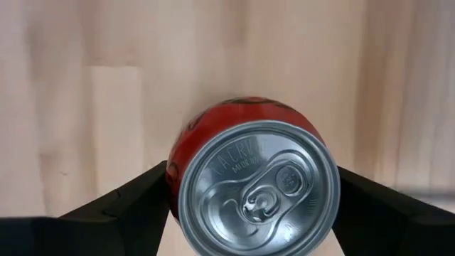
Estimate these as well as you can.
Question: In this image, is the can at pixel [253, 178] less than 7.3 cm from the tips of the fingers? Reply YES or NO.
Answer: YES

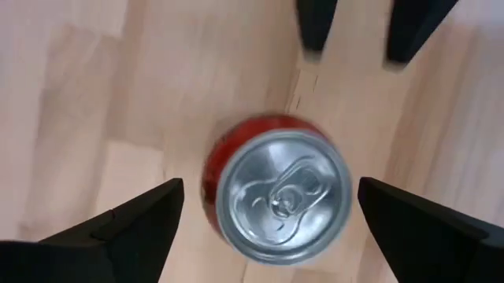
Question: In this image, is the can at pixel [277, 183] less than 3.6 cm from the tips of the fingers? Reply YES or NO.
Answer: YES

